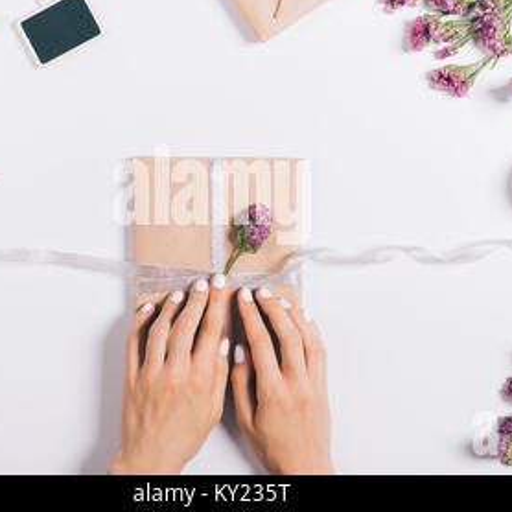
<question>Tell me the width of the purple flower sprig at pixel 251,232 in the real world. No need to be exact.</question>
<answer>3 centimetres</answer>
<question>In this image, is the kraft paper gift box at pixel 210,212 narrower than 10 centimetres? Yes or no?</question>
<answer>no</answer>
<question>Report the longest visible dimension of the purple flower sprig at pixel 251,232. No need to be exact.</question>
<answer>6 centimetres</answer>
